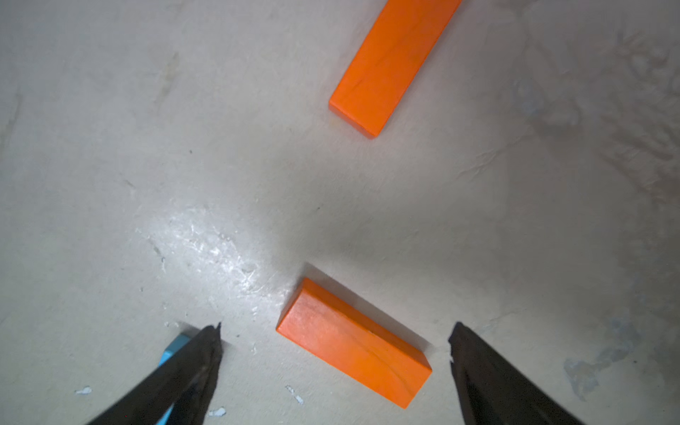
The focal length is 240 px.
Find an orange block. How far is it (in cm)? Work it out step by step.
Pixel: (322, 323)
Edge pixels: (289, 303), (421, 386)
Size in the image = √((421 − 289)² + (386 − 303)²) = 156 px
Real size ≈ 9.1 cm
Distance = focal length × real size / size in the image = 240 × 9.1 / 156 = 14.0 cm
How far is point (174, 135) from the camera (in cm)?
12.7
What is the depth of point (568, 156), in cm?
13.8
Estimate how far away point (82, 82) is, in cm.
12.1
